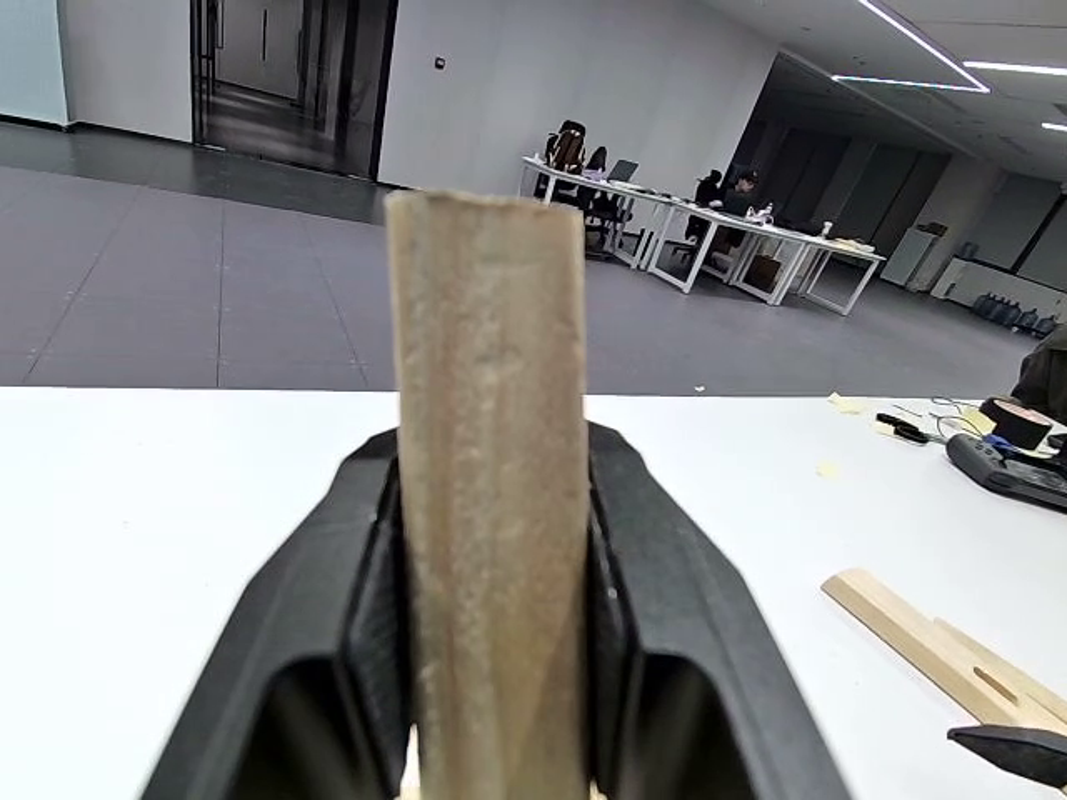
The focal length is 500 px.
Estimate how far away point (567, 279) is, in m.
0.064
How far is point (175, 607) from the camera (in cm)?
27.0
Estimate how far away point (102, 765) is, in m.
0.202
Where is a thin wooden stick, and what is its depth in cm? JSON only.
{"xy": [487, 270], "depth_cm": 6.1}
